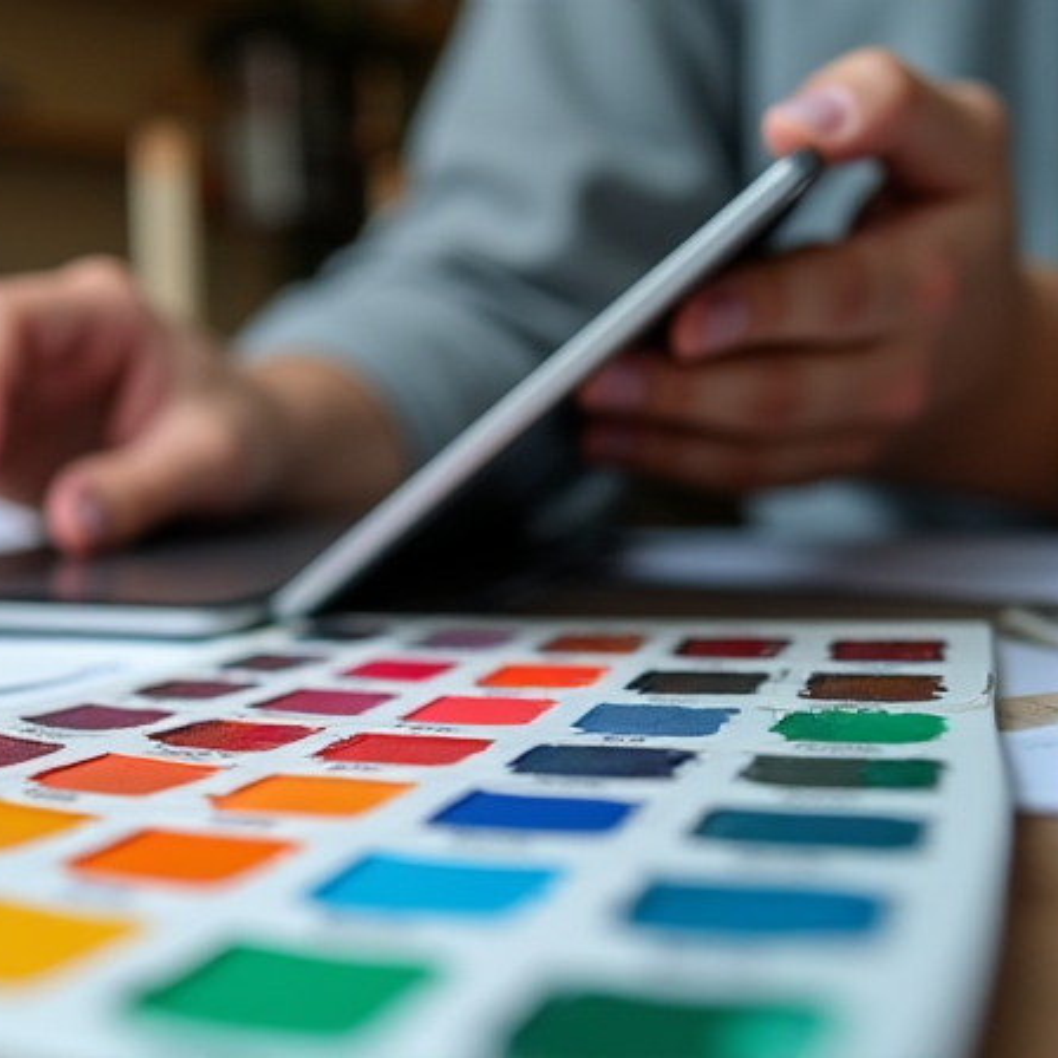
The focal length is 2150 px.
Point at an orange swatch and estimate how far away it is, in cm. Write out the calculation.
Location: (180, 858)
Opposite edges: (74, 865), (291, 846)
Apparent size = √((291 - 74)² + (865 - 846)²) = 218 px
Real size ≈ 3.3 cm
Distance from the camera = focal length × real size / apparent size = 2150 × 3.3 / 218 = 32.5 cm
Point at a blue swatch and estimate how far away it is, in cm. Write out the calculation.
Location: (433, 886)
Opposite edges: (319, 889), (546, 886)
Apparent size = √((546 - 319)² + (889 - 886)²) = 227 px
Real size ≈ 3.2 cm
Distance from the camera = focal length × real size / apparent size = 2150 × 3.2 / 227 = 30.3 cm
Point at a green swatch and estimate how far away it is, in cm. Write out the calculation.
Location: (284, 990)
Opposite edges: (138, 1000), (430, 976)
Apparent size = √((430 - 138)² + (1000 - 976)²) = 293 px
Real size ≈ 3.7 cm
Distance from the camera = focal length × real size / apparent size = 2150 × 3.7 / 293 = 27.2 cm
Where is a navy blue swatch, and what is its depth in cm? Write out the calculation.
Location: (754, 910)
Opposite edges: (634, 905), (882, 915)
Apparent size = √((882 - 634)² + (915 - 905)²) = 248 px
Real size ≈ 3.3 cm
Distance from the camera = focal length × real size / apparent size = 2150 × 3.3 / 248 = 28.6 cm
